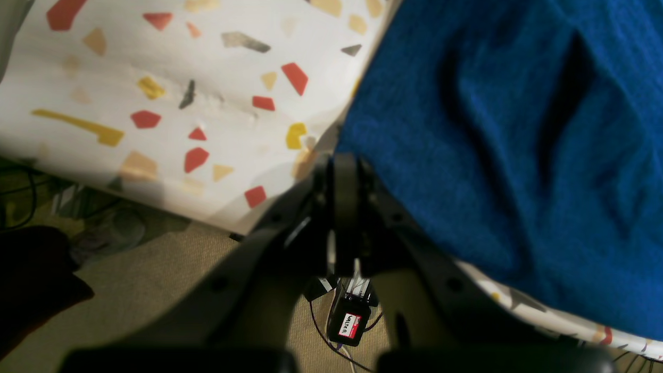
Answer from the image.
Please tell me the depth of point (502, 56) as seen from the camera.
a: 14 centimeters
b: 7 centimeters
a
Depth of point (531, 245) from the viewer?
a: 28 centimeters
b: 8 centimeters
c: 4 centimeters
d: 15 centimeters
d
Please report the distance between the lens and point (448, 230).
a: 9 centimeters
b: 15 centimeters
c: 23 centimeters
b
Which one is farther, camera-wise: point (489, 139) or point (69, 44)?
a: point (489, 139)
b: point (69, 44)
a
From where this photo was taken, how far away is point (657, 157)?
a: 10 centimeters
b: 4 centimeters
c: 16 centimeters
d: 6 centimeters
c
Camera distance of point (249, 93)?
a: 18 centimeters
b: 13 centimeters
b
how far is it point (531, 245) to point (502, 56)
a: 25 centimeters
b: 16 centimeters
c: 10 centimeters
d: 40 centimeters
c
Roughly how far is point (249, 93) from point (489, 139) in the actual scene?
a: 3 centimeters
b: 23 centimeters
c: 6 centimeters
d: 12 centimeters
d
